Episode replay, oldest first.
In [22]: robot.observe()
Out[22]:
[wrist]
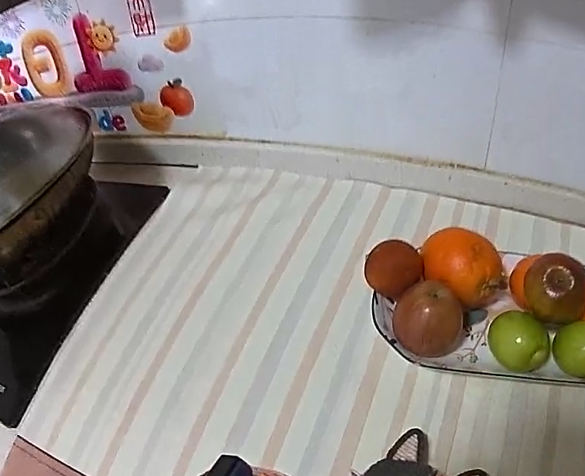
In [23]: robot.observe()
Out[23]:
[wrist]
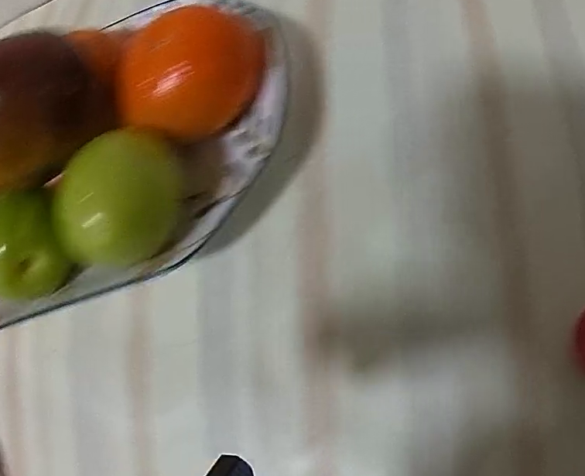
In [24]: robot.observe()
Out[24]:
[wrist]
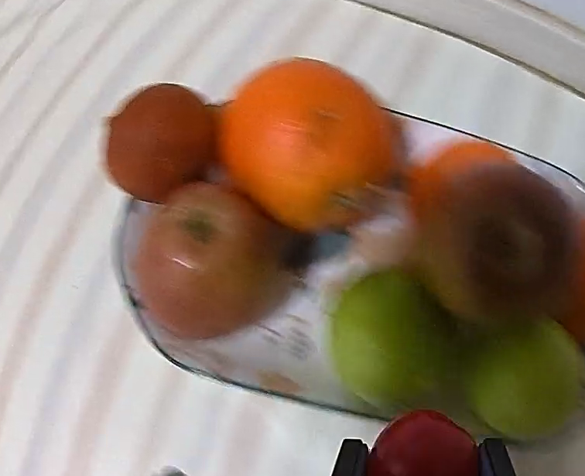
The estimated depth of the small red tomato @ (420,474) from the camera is 9.5 centimeters.
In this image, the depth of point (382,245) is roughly 23.9 centimeters.
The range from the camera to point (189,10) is 32.4 centimeters.
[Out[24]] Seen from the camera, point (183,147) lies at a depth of 19.8 centimeters.
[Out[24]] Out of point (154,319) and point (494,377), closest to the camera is point (494,377).
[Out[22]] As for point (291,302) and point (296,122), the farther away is point (296,122).
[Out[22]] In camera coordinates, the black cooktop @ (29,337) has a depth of 53.7 centimeters.
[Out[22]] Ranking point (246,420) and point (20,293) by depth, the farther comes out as point (20,293).
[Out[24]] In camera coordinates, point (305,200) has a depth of 19.0 centimeters.
